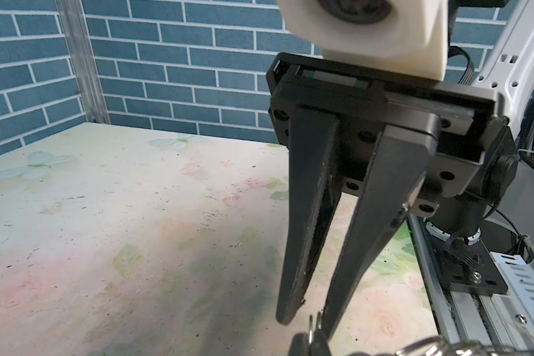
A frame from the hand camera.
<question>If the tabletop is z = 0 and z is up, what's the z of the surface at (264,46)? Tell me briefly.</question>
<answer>It's 17.7 centimetres up.</answer>
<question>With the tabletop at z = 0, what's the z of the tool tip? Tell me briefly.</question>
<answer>I'd estimate 15.4 centimetres.</answer>
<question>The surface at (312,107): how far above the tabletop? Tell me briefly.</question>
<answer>Its height is 21.2 centimetres.</answer>
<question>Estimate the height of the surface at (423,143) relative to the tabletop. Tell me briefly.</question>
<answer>It's 20.8 centimetres up.</answer>
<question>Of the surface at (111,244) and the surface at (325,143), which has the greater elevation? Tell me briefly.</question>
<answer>The surface at (325,143) is higher.</answer>
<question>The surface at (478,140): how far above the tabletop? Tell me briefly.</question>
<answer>It's 20.7 centimetres up.</answer>
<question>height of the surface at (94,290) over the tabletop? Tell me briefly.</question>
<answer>Its height is 0.0 centimetres.</answer>
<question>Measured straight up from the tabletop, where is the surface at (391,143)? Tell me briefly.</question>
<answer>Its height is 20.6 centimetres.</answer>
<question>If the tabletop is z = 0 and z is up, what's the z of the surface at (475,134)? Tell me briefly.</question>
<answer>It's 20.9 centimetres up.</answer>
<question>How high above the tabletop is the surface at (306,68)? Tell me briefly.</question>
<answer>It's 22.3 centimetres up.</answer>
